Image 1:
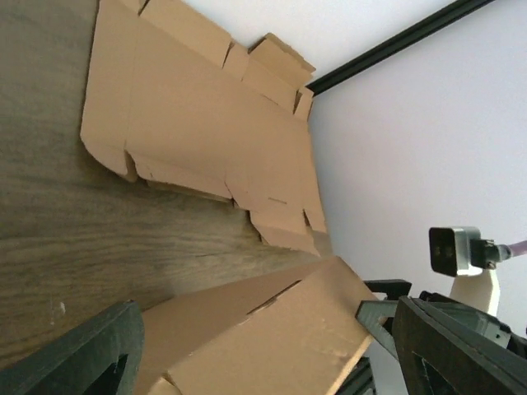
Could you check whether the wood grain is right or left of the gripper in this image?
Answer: Left
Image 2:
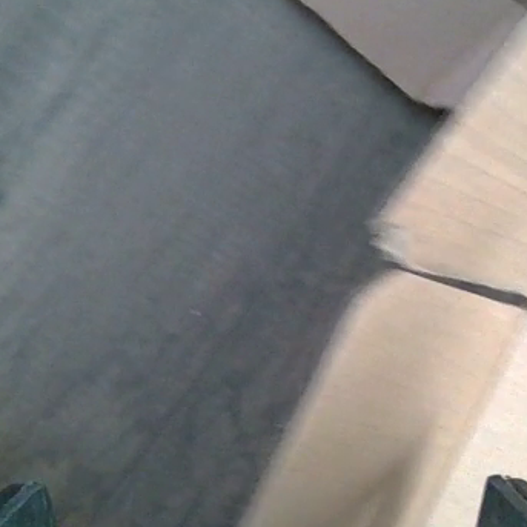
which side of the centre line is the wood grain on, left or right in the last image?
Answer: Left
